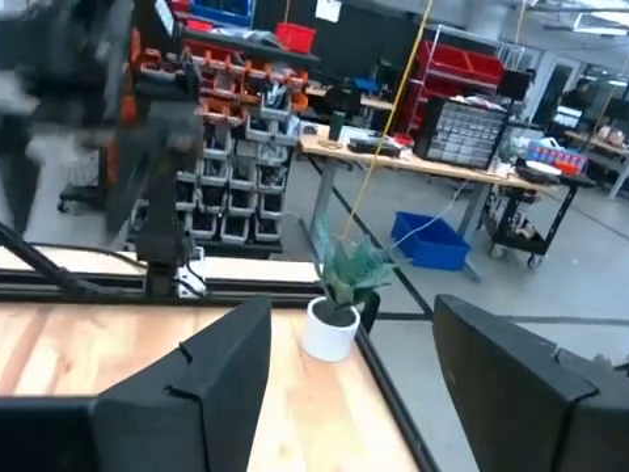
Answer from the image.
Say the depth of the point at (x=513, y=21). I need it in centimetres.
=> Approximately 502 centimetres.
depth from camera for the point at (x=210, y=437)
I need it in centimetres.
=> 6 centimetres from the camera.
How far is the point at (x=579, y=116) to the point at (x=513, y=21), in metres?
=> About 1.53 metres apart.
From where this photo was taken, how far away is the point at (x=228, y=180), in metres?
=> I'd estimate 2.36 metres.
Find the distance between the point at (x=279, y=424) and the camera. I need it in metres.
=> I'd say 0.60 metres.
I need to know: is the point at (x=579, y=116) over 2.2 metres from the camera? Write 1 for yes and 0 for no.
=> 1
